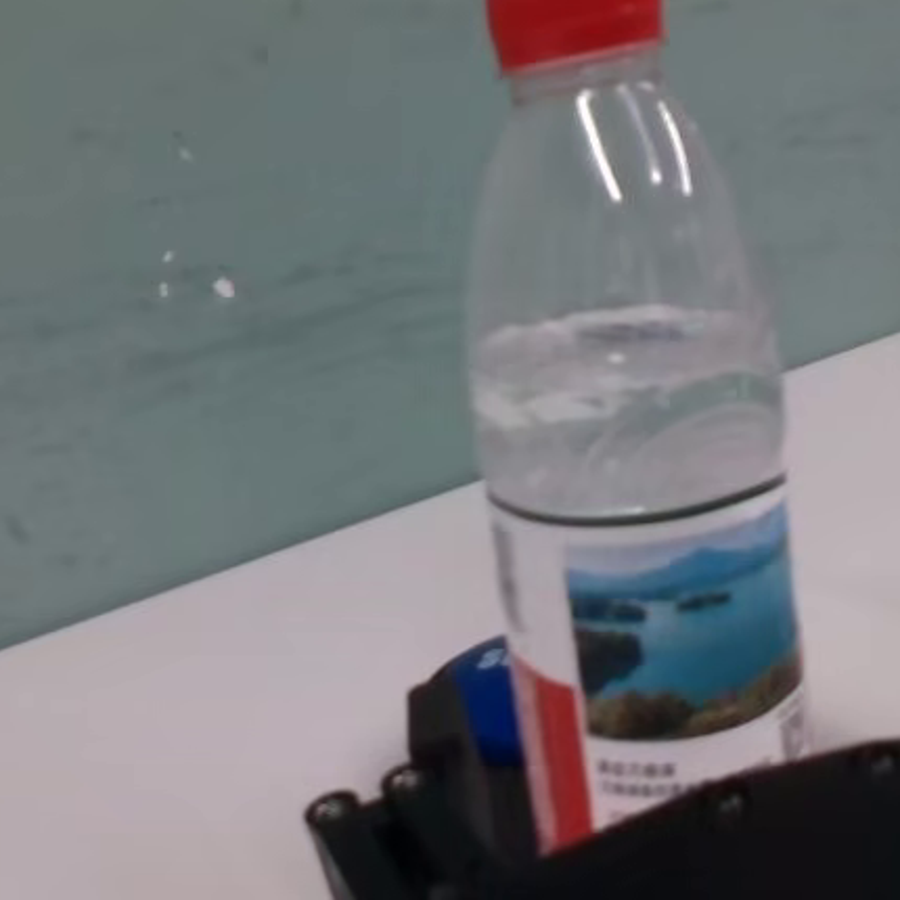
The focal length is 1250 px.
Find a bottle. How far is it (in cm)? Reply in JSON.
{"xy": [622, 350], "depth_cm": 23.0}
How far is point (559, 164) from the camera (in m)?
0.235
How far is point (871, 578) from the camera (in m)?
0.463
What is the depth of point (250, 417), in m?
0.556
